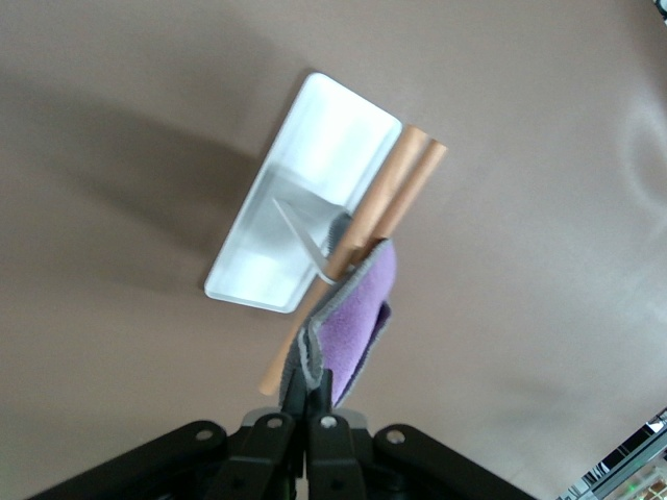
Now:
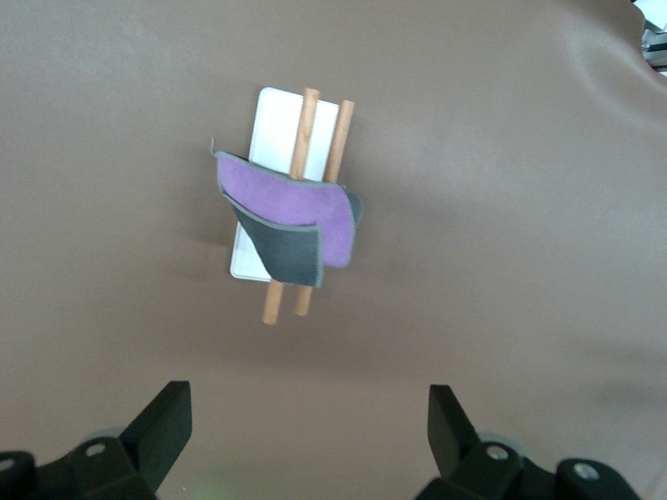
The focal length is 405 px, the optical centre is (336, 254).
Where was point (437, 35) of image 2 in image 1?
[523, 63]
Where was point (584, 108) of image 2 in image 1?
[607, 176]
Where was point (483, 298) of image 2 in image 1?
[452, 336]
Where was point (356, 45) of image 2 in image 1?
[440, 48]
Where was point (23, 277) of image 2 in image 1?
out of view
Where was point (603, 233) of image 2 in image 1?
[568, 290]
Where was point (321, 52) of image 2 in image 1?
[398, 44]
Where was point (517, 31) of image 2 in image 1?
[593, 83]
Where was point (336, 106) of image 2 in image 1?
[391, 118]
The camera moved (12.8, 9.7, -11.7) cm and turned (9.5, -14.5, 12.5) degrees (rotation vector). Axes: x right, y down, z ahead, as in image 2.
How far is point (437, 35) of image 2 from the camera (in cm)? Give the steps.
Same point in image 1: (523, 63)
Lens distortion: small
Without the rotation = (523, 63) rotated by (-9.5, 14.5, -12.5) degrees = (600, 69)
Parallax in x = 600 - 437 = 163 px
Pixels from centre = 600 - 336 = 264 px
Depth = (focal length × move right - pixels from centre × move ahead) / parallax = (405 × 12.8 - 264 × (-11.7)) / 163 = (5184 - (-3088.8)) / 163 = 8272.8 / 163 = 50.8 cm
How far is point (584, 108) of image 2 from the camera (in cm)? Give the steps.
Same point in image 1: (607, 176)
Lens distortion: small
Without the rotation = (607, 176) rotated by (-9.5, 14.5, -12.5) degrees = (752, 154)
Parallax in x = 752 - 584 = 168 px
Pixels from centre = 752 - 336 = 416 px
Depth = (focal length × move right - pixels from centre × move ahead) / parallax = (405 × 12.8 - 416 × (-11.7)) / 168 = (5184 - (-4867.2)) / 168 = 10051.2 / 168 = 59.8 cm
